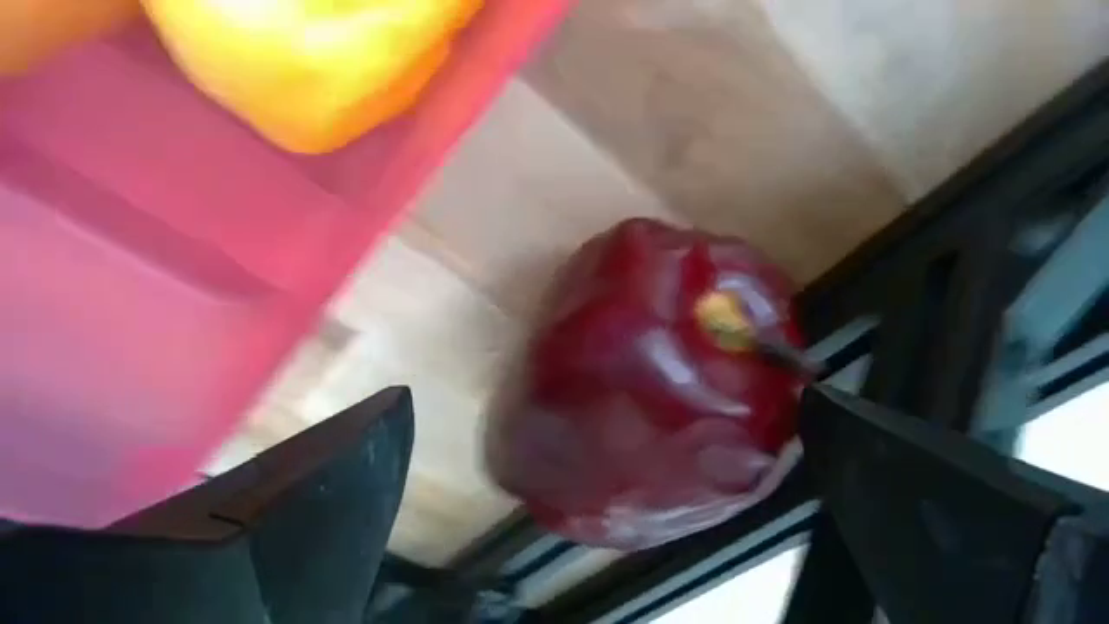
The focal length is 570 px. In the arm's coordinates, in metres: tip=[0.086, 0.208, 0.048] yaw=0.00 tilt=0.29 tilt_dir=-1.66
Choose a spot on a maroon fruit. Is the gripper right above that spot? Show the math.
Maroon fruit: at (648, 385)
Where the gripper would land: (619, 399)
Error right in the picture ≈ 0.006 m
Error up in the picture ≈ 0.003 m
Picture right, in the arm's axes = (cos(yaw), sin(yaw)) = (cos(0.00), sin(0.00)) = (1.000, 0.000)
Picture up, in the arm's axes = (-sin(yaw), cos(yaw)) = (0.000, 1.000)
Move = error right · picture right + error up · picture up = 0.006 · (1.000, 0.000) + 0.003 · (0.000, 1.000) = (0.006, 0.003) m
New position = tip + move = (0.086, 0.208) + (0.006, 0.003) = (0.092, 0.211) m
Length of the move = √(0.006² + 0.003²) = 0.007 m
Lined up (within 0.02 m)? 0.007 < 0.02, so yes
